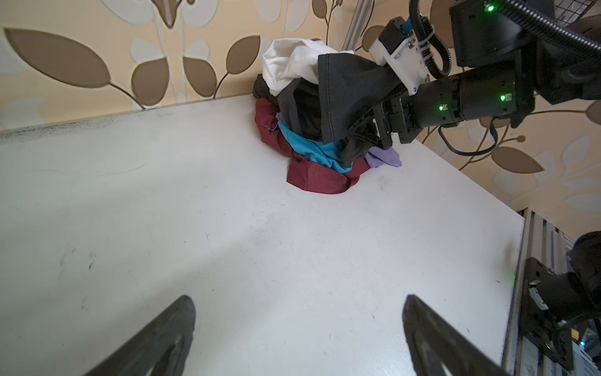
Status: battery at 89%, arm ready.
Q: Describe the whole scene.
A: A heap of fabric in several colours, including white, dark grey, maroon, blue and lilac, sits near the far corner of a white tabletop. A black robot arm with green lights reaches in from the right to the pile. The walls behind are covered in patterned wallpaper.
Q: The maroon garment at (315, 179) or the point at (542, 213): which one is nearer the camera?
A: maroon garment at (315, 179)
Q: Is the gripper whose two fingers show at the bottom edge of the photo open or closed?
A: It is open.
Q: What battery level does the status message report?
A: 89%
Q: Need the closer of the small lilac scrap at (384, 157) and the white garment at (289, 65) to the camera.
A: white garment
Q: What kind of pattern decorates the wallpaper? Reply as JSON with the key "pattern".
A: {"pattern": "leaves"}
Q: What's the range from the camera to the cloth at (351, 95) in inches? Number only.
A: 12.7
